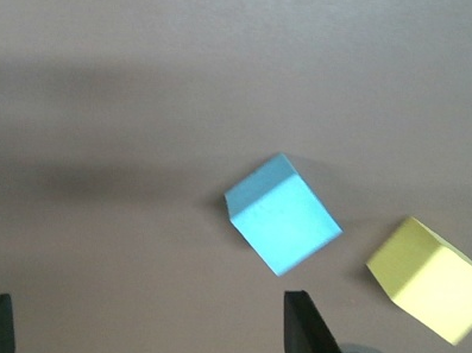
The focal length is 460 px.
Distance from the claw tips to the light blue cube located at (278, 214) is estimated at 19.5 centimetres.
In the pointing direction, the distance still to close between the jaws and the yellow block located at (421, 271) is 17.1 centimetres.
